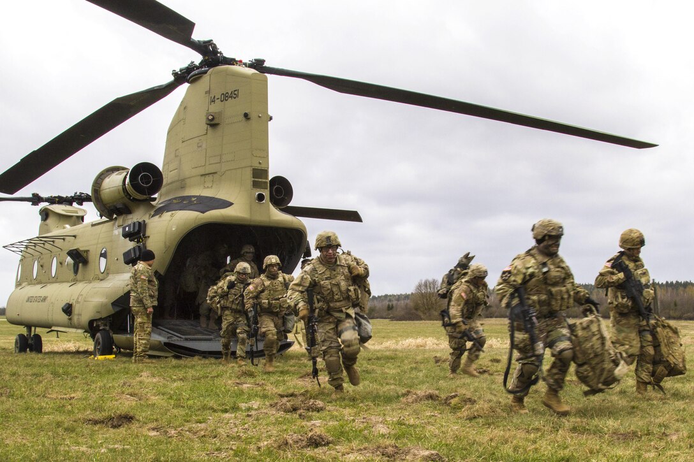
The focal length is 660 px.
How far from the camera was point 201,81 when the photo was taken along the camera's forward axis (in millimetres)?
13242

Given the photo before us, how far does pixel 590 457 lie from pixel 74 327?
477 inches

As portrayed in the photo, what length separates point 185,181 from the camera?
44.1ft

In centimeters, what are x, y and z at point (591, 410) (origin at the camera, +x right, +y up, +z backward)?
(239, -175, -642)

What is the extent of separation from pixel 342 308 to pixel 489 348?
8.73m

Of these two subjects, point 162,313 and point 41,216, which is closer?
point 162,313

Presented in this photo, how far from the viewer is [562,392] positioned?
7.87 metres

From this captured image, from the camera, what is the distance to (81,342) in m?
23.9

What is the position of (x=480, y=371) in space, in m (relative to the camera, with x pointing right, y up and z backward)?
(2.10, -2.22, -10.34)

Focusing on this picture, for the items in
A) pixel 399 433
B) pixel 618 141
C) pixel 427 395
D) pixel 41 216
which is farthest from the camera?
pixel 41 216

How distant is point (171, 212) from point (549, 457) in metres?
9.50

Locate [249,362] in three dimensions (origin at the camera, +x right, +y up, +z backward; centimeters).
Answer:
(-179, -240, -1200)

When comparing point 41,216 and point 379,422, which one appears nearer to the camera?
point 379,422

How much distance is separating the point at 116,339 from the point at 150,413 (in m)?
6.96

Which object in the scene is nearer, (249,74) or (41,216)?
(249,74)

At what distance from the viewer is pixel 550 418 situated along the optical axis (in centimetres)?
597

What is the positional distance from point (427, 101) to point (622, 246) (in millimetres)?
4305

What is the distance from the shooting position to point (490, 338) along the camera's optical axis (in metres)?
20.6

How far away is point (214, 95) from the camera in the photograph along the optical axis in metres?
13.0

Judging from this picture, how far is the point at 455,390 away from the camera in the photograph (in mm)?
7930

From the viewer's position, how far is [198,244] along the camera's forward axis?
14211 mm

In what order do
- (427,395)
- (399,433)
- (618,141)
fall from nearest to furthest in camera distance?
(399,433), (427,395), (618,141)

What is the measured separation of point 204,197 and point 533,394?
24.7 ft
